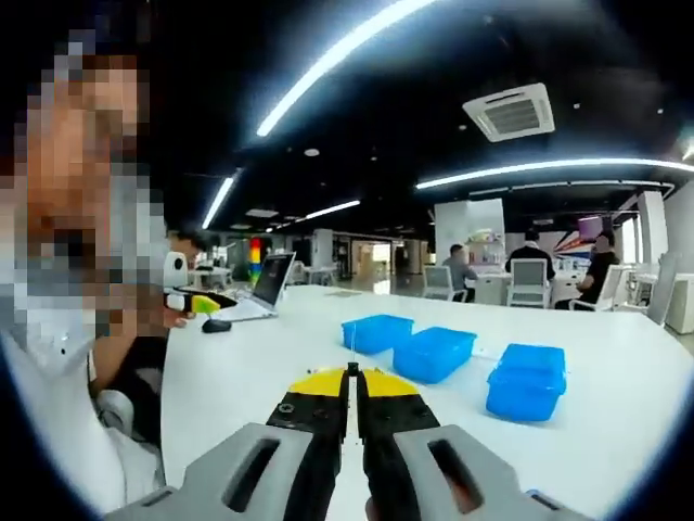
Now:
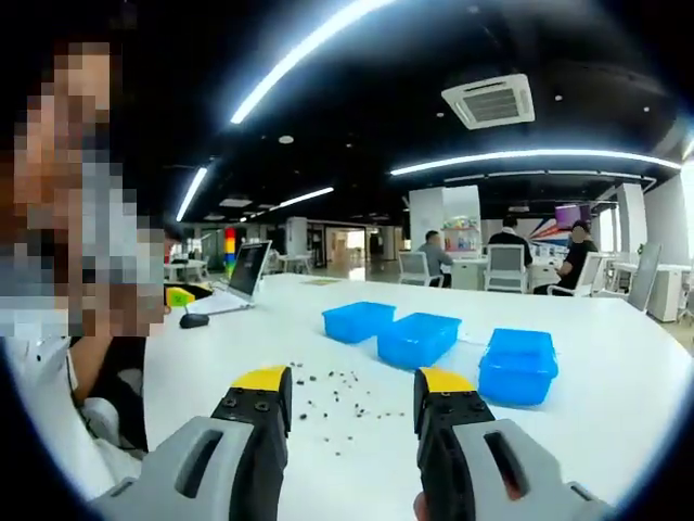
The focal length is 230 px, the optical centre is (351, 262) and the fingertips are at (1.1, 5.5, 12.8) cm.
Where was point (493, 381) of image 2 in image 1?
[503, 397]
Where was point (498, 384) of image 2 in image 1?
[507, 400]
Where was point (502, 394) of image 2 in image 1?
[510, 410]
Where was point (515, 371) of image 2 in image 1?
[524, 387]
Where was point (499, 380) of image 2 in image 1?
[508, 396]
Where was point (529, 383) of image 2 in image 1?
[537, 399]
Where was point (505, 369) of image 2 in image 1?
[515, 385]
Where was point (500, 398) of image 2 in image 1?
[509, 414]
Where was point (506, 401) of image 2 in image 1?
[514, 416]
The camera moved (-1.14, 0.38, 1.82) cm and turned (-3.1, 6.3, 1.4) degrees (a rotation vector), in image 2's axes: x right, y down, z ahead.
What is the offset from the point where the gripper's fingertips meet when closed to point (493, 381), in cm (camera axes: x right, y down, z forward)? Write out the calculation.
In image 1: (503, 397)
Lens distortion: too large to triangulate
Depth by eye ~ 24.0 cm
Right of the camera ~ 19.5 cm
Down from the camera ~ 16.4 cm
Offset = (right, down, depth) - fingertips = (19.5, 16.4, 24.0) - (1.1, 5.5, 12.8) = (18.4, 10.9, 11.2) cm
Between the fingers? no
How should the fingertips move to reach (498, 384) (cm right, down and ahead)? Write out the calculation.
In image 1: (507, 400)
Lens distortion: too large to triangulate
Depth by eye ~ 23.4 cm
Right of the camera ~ 20.0 cm
Down from the camera ~ 16.8 cm
Offset = (right, down, depth) - fingertips = (20.0, 16.8, 23.4) - (1.1, 5.5, 12.8) = (18.9, 11.3, 10.6) cm
Between the fingers? no
